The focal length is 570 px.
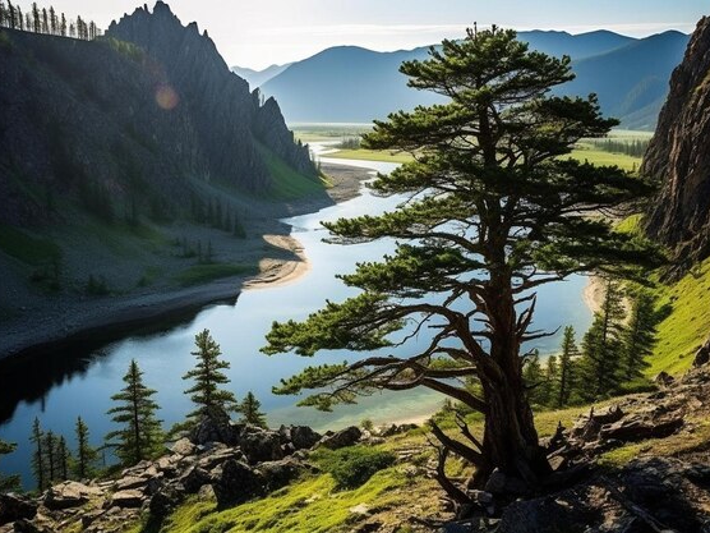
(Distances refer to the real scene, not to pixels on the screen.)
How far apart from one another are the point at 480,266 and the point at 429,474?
1040cm

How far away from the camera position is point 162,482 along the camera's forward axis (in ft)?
123

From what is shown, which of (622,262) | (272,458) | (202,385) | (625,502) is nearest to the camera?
(625,502)

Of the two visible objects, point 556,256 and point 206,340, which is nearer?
point 556,256

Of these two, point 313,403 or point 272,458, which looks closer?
point 313,403

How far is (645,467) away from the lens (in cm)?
1667

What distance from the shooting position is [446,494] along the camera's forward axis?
71.5 feet

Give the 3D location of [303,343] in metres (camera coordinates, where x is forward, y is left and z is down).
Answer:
(18.82, 1.71, 2.53)

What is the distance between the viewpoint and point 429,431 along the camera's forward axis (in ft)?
124

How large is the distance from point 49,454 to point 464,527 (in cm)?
5561

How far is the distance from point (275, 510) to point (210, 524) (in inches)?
147

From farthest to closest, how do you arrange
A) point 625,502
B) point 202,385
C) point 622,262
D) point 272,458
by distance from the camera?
point 202,385 > point 272,458 > point 622,262 > point 625,502

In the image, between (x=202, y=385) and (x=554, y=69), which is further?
(x=202, y=385)

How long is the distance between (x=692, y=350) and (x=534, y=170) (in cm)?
5891

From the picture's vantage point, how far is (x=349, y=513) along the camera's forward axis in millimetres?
22780

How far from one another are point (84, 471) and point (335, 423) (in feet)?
94.2

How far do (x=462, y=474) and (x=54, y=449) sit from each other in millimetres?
57969

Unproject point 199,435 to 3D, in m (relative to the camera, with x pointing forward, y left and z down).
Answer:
(44.85, 12.23, 13.28)

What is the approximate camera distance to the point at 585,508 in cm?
1582

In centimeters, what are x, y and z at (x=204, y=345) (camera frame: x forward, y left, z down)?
(5618, 1481, 782)

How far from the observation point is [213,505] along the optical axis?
101 feet

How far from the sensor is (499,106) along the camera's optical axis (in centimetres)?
1978

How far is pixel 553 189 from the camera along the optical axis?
17.5m
